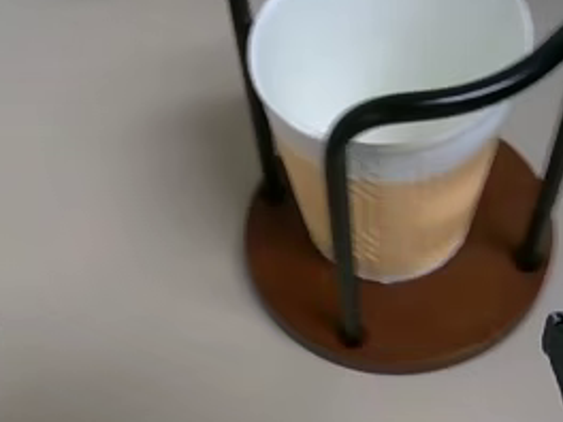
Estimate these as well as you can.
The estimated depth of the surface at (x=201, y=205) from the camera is 32.3 centimeters.
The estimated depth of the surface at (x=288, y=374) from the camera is 28.5 centimeters.
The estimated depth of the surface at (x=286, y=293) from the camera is 29.3 centimeters.
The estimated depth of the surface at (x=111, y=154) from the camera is 33.9 centimeters.
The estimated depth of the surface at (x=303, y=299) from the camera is 29.1 centimeters.
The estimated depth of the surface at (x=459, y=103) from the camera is 18.9 centimeters.
